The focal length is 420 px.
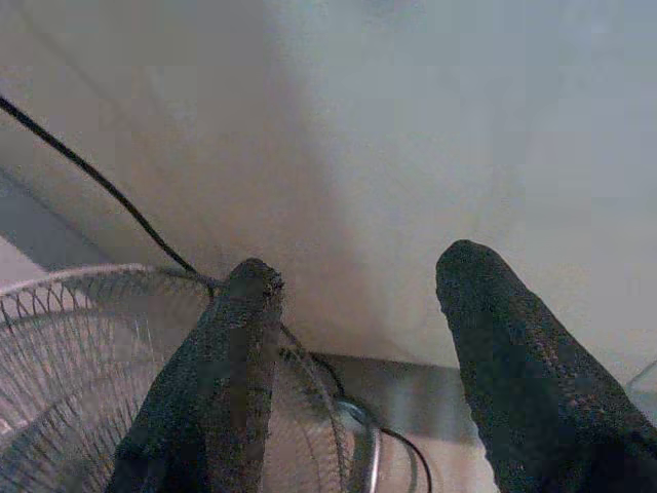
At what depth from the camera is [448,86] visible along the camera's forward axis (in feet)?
0.67

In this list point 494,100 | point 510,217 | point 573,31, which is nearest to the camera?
point 573,31

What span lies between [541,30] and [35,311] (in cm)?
36.9

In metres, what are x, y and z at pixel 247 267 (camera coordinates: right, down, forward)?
(-0.020, 0.006, 0.099)

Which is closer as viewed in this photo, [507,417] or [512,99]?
[507,417]

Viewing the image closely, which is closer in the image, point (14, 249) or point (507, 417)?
point (507, 417)

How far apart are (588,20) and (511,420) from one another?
172 mm

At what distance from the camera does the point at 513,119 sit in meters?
0.21

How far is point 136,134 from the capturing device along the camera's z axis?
0.934 ft

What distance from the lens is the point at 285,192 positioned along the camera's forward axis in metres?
0.31

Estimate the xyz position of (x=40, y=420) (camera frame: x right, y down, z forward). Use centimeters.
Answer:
(-22.3, 13.6, 31.9)

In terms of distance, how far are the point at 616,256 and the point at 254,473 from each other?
0.31 m

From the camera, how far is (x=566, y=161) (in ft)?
0.75

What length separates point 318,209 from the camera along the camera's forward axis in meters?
0.32

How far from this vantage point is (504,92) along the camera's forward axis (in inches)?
7.93

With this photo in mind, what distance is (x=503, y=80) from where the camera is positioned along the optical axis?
196mm

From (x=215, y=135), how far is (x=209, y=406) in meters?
0.24

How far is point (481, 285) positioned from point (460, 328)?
13 mm

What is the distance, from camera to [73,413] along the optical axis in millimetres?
332

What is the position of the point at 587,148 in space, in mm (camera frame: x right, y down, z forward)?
(136, -51, 218)

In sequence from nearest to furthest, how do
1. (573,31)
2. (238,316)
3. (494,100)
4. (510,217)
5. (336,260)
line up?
1. (238,316)
2. (573,31)
3. (494,100)
4. (510,217)
5. (336,260)

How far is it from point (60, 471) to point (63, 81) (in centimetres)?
28.5
